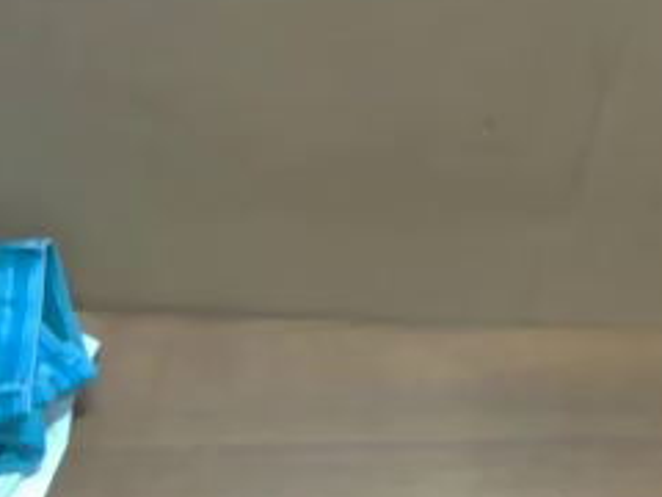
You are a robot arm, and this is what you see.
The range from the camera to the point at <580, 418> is 852 mm.
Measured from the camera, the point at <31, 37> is 723 mm away.
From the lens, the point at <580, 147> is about 808 mm away.
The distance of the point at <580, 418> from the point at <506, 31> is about 378 mm.
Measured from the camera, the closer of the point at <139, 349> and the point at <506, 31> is the point at <506, 31>.
